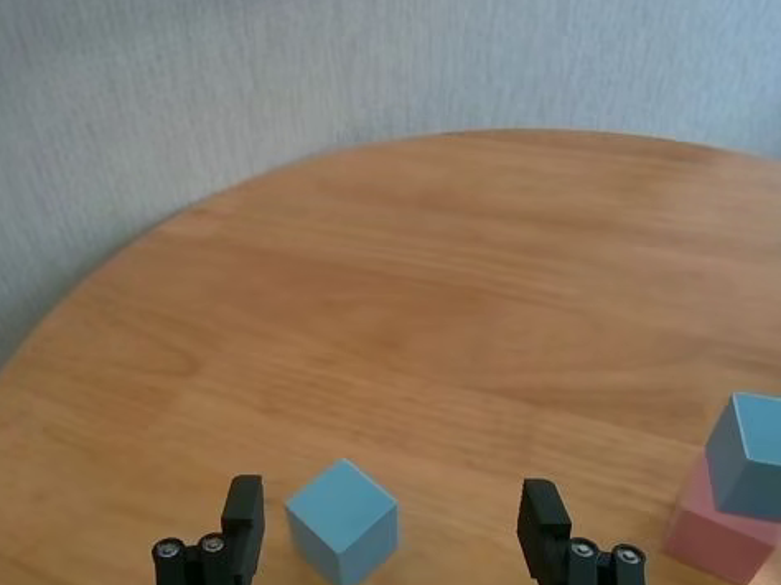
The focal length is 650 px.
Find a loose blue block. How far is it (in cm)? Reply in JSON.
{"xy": [340, 524], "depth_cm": 22.6}
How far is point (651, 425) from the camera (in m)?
0.289
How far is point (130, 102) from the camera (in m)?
0.400
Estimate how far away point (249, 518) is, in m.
0.153
